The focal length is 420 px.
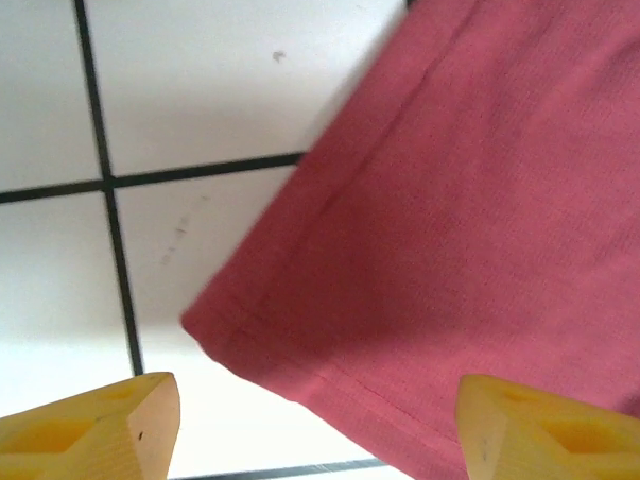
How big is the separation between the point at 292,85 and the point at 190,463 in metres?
0.125

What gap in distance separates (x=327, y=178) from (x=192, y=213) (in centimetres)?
4.3

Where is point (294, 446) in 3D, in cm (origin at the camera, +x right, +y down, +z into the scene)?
(-0.8, 6.7, 13.5)

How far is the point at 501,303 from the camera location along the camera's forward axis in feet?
0.433

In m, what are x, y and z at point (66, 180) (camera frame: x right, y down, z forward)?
(-0.080, -0.019, 0.129)

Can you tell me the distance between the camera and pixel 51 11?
0.125m

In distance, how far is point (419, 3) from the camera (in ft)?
0.411

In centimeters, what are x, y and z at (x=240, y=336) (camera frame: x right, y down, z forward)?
(-2.5, 3.0, 13.2)

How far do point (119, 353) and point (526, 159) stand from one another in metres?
0.142

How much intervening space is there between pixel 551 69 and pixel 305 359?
116 mm

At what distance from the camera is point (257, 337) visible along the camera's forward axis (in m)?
0.132

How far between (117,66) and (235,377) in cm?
10.4

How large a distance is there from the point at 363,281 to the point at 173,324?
6.2cm

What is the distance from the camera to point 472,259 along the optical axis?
131 mm

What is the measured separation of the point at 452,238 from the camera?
0.130 meters

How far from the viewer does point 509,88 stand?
0.127m

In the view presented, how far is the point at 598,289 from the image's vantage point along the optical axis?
0.132 metres

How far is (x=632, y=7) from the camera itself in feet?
0.413
